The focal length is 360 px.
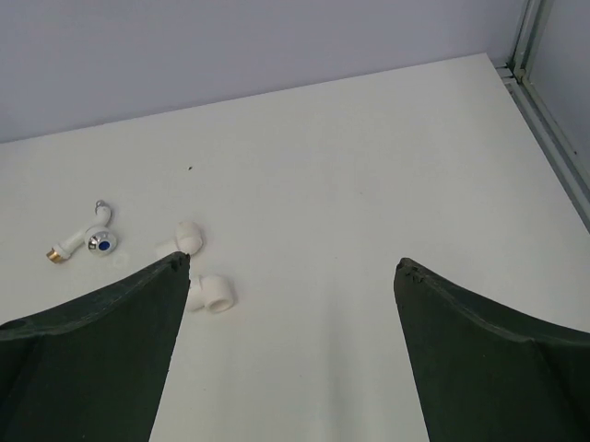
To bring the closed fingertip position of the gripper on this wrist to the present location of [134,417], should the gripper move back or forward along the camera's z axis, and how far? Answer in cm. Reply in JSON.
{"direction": "back", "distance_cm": 4.8}

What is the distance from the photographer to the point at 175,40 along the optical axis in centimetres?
60.7

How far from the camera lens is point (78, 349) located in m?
0.075

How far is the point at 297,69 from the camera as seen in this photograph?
2.124 ft

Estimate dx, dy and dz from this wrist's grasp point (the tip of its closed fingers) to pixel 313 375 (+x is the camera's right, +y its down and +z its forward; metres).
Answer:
(0.021, 0.139, 0.216)

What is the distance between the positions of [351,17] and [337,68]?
90mm

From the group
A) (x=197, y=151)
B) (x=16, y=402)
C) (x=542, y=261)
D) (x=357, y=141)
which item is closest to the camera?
(x=16, y=402)

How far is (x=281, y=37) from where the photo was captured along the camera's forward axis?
23.67 inches

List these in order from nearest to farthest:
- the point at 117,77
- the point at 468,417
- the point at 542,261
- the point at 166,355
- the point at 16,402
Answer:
the point at 16,402 → the point at 468,417 → the point at 166,355 → the point at 542,261 → the point at 117,77

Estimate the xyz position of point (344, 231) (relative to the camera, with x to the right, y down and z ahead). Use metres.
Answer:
(0.061, 0.014, 0.460)

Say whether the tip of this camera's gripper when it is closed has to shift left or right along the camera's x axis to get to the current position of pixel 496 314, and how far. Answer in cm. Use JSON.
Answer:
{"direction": "right", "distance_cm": 5.1}

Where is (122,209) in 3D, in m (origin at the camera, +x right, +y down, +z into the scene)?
(-0.280, -0.018, 0.577)

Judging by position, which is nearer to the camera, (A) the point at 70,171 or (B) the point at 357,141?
(B) the point at 357,141

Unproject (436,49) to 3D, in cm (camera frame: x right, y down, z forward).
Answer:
(24.0, -29.4, 61.3)

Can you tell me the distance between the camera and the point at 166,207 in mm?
557

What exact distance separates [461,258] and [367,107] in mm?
305

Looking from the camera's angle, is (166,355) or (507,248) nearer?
(166,355)

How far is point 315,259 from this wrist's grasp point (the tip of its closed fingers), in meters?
0.298

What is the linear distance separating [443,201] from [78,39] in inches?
25.35

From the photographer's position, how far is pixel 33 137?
77.6 cm

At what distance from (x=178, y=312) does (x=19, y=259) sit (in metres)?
0.575

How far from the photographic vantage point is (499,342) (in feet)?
0.238

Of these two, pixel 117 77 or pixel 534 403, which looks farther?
pixel 117 77

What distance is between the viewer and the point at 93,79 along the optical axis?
669 mm

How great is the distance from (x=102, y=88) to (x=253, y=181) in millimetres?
388

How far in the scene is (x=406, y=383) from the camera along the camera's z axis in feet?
1.126

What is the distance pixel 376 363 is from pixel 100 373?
12.67 inches
